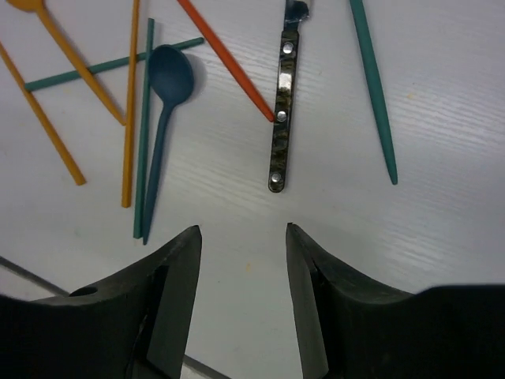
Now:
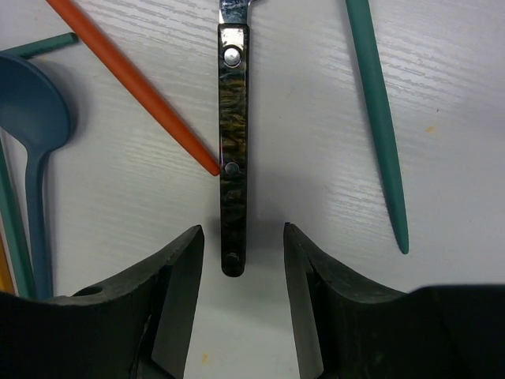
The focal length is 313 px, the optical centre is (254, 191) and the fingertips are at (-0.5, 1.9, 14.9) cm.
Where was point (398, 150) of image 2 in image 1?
[388, 110]
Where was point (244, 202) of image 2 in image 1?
[287, 138]
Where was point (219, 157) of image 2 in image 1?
[274, 108]
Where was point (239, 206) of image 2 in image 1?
[284, 141]
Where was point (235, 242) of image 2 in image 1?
[279, 166]
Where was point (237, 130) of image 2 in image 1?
[286, 91]
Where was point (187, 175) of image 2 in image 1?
[254, 123]
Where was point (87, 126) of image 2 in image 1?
[200, 91]
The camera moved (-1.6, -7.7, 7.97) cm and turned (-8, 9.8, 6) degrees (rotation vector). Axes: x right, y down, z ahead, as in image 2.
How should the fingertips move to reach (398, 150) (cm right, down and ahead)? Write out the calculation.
Same point in image 1: (388, 110)
Lens distortion: small
Corrected for the turn = (388, 110) rotated by (8, -9.8, -6) degrees = (322, 56)
Disparity in y = 56 - 150 = -94 px
Pixels from centre = 56 - 191 = -135 px
Depth = (focal length × move down - pixels from centre × move ahead) / disparity = (313 × (-7.7) - (-135) × 7.97) / (-94) = (-2410.1 - (-1075.95)) / (-94) = -1334.15 / (-94) = 14.2 cm
Right of the camera = (x - centre x) × depth / focal length = (398 - 254) × 14.2 / 313 = 6.5 cm
Down from the camera = (y - centre y) × depth / focal length = (150 - 191) × 14.2 / 313 = -1.9 cm
Offset = (right, down, depth) - fingertips = (6.5, -1.9, 14.2) - (-0.5, 1.9, 14.9) = (7.0, -3.8, -0.7) cm
Between the fingers? no
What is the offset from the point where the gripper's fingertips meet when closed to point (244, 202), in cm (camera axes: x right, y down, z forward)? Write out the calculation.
Same point in image 1: (287, 138)
Lens distortion: small
Corrected for the turn = (287, 138) rotated by (8, -9.8, -6) degrees = (225, 91)
Disparity in y = 91 - 202 = -111 px
Pixels from centre = 91 - 191 = -100 px
Depth = (focal length × move down - pixels from centre × move ahead) / disparity = (313 × (-7.7) - (-100) × 7.97) / (-111) = (-2410.1 - (-797)) / (-111) = -1613.1 / (-111) = 14.5 cm
Right of the camera = (x - centre x) × depth / focal length = (244 - 254) × 14.5 / 313 = -0.5 cm
Down from the camera = (y - centre y) × depth / focal length = (202 - 191) × 14.5 / 313 = 0.5 cm
Offset = (right, down, depth) - fingertips = (-0.5, 0.5, 14.5) - (-0.5, 1.9, 14.9) = (0.0, -1.4, -0.4) cm
Between the fingers? maybe
